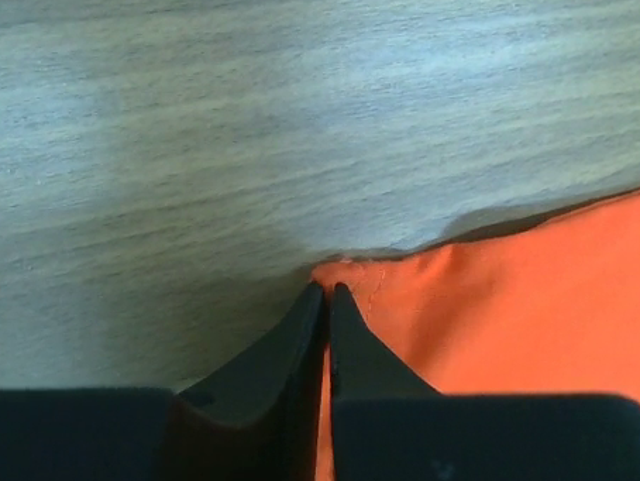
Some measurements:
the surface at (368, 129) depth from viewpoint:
15 centimetres.
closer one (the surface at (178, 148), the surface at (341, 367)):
The surface at (341, 367).
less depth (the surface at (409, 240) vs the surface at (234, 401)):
The surface at (234, 401).
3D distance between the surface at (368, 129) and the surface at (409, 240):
3 centimetres.
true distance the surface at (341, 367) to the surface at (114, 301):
7 centimetres.
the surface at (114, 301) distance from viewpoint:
14 centimetres.
